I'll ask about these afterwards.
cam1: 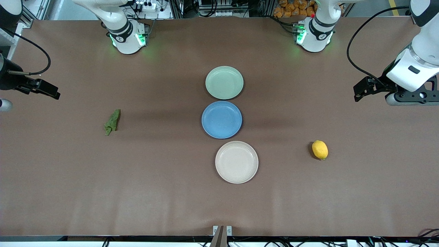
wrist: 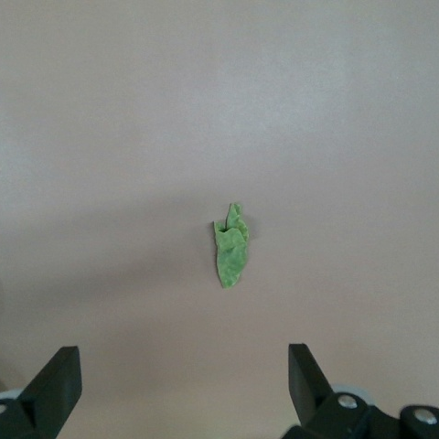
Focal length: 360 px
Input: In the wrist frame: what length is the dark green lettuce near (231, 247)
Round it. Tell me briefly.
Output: Along its longest axis, the dark green lettuce near (231, 247) measures 13 cm.
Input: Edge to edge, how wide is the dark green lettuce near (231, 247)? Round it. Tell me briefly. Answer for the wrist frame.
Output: The width across the dark green lettuce near (231, 247) works out to 5 cm.
